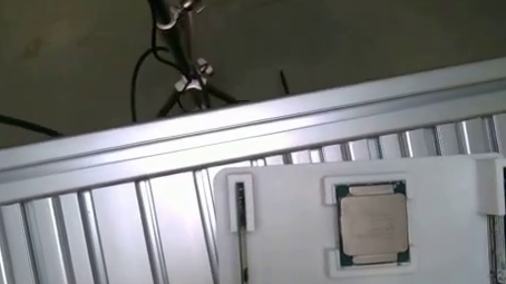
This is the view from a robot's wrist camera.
1. Check whether the processor chip measures more than 2 cm from side to side.
Yes.
